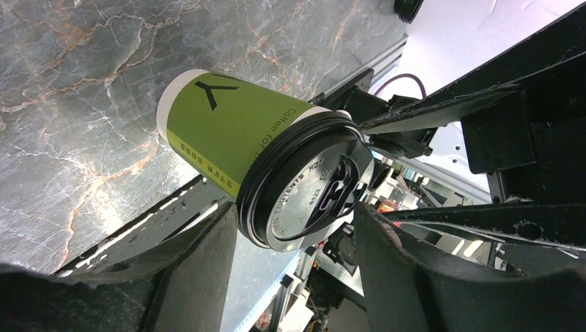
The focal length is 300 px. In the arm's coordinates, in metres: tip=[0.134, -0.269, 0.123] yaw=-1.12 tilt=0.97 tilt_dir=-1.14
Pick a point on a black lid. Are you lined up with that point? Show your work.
Black lid: at (306, 181)
Where the gripper would land if lowered straight down: (224, 164)
Gap right in the image ~ 0.012 m
Gap up in the image ~ 0.005 m (measured parallel to the ground, though from here the point appears below the landing spot)
Image right, in the arm's axes = (cos(yaw), sin(yaw)) = (cos(-1.12), sin(-1.12)) = (0.436, -0.900)
Image up, in the arm's axes = (-sin(yaw), cos(yaw)) = (0.900, 0.436)
Move = gap right * image right + gap up * image up = 0.012 * (0.436, -0.900) + 0.005 * (0.900, 0.436) = (0.010, -0.009) m
Goal = tip + move = (0.134, -0.269) + (0.010, -0.009) = (0.144, -0.278) m
Length of the move = sqrt(0.010**2 + (-0.009)**2) = 0.013 m
Lined up (within 0.02 m)? 0.013 < 0.02, so yes
